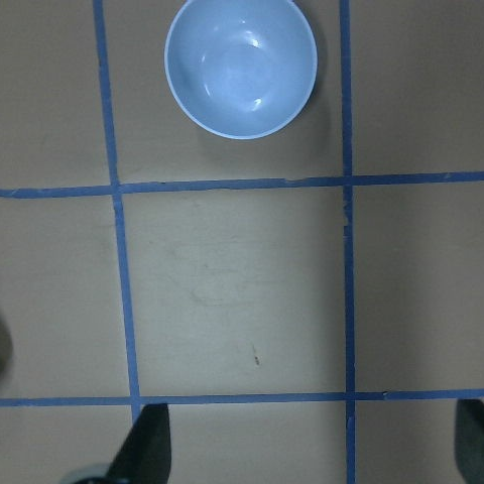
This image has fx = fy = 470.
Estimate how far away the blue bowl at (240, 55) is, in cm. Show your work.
Actual span ≈ 13.3 cm
Edges: (165, 69), (316, 69)
Span in pixels = 316 - 165 = 151 px
Depth = focal length × actual span / span in pixels = 470 × 13.3 / 151 = 41.4 cm
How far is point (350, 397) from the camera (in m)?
0.52
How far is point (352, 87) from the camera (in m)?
0.47
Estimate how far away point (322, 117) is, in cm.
47.4
